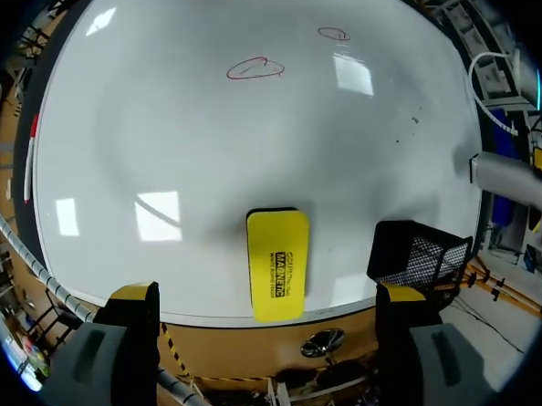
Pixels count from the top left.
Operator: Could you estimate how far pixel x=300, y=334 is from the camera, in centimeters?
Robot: Pixel x=300, y=334 appears at a camera distance of 115.0 cm.
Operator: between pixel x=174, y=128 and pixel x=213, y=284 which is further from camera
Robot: Comparing pixel x=213, y=284 and pixel x=174, y=128, the more distant object is pixel x=213, y=284.
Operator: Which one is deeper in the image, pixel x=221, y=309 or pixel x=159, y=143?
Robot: Between pixel x=159, y=143 and pixel x=221, y=309, the more distant from the lens is pixel x=221, y=309.
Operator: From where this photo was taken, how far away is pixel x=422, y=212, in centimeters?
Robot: Along the camera's viewing axis, pixel x=422, y=212 is 20.6 cm out.
